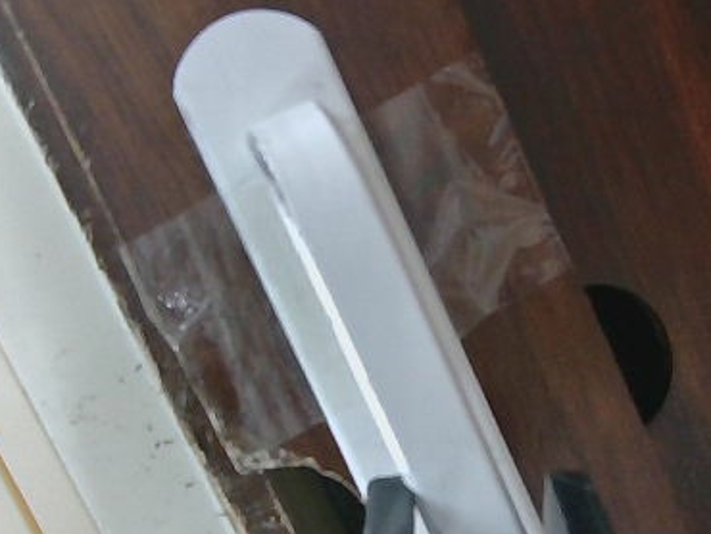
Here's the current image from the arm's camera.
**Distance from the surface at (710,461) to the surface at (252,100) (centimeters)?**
14.1 centimeters.

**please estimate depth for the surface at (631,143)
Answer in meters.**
0.210 meters.

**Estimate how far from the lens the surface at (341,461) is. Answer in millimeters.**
169 millimeters.

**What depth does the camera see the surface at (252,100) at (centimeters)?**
15.9 centimeters.

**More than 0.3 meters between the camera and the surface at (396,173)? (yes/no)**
No.

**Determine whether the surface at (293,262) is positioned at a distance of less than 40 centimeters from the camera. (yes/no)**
Yes.

